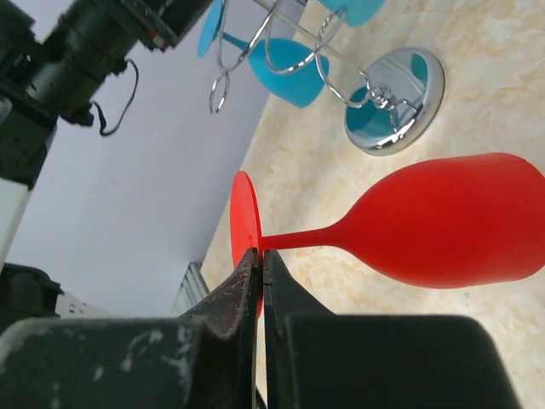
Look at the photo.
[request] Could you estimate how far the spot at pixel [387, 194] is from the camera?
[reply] 0.169m.
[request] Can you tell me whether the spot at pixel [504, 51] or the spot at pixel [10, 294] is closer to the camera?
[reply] The spot at pixel [504, 51].
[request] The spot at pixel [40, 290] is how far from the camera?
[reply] 0.453m.
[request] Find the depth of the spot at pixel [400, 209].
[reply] 0.161m.
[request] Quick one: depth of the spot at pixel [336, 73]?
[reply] 0.579m.
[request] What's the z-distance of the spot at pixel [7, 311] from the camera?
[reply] 0.406m.
